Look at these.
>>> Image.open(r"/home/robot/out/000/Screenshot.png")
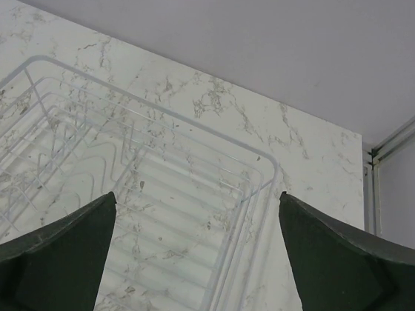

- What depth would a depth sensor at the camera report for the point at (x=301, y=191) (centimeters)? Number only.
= 54.6
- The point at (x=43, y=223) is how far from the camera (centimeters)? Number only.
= 40.8
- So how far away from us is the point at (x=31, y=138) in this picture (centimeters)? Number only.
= 47.6
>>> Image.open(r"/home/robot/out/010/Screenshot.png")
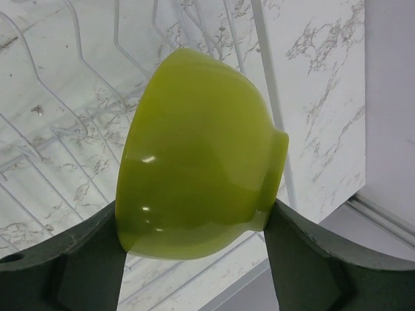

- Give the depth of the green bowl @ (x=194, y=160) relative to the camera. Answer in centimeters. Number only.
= 10.7
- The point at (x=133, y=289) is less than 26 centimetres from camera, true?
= No.
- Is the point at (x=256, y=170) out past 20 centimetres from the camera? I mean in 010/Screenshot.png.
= No.
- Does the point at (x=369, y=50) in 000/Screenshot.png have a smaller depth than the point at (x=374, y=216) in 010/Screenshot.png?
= Yes.
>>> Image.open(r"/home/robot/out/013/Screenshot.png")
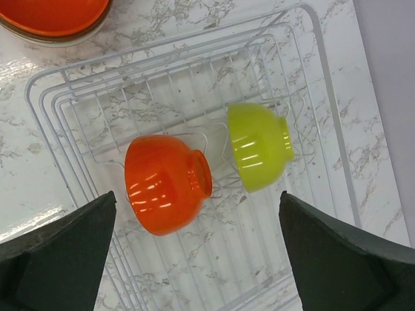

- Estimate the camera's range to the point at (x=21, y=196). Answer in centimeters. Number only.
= 32.5
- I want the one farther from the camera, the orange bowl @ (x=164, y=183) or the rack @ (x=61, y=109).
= rack
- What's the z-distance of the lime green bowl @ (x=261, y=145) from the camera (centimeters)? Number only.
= 31.7
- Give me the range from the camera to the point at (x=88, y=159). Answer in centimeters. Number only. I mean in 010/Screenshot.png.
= 28.6
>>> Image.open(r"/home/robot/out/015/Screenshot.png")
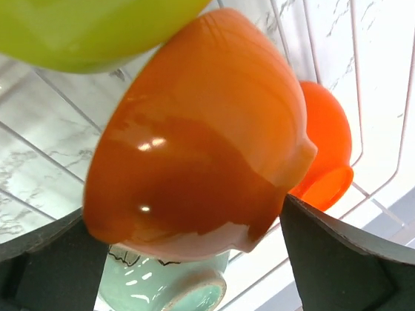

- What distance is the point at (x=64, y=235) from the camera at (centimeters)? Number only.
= 9.3
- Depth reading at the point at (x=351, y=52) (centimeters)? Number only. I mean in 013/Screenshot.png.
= 50.0
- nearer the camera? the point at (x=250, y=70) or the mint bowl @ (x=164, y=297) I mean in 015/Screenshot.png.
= point at (x=250, y=70)
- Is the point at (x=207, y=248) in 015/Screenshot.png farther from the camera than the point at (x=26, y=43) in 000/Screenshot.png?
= No.
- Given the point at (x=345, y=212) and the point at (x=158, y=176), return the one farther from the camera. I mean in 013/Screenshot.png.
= point at (x=345, y=212)
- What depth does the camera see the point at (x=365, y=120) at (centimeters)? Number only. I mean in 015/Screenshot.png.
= 31.3
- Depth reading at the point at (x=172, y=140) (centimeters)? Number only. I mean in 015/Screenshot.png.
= 9.1
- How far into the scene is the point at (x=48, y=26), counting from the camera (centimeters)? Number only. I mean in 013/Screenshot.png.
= 25.5
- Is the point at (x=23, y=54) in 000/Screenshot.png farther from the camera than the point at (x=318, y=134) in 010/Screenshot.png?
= Yes.
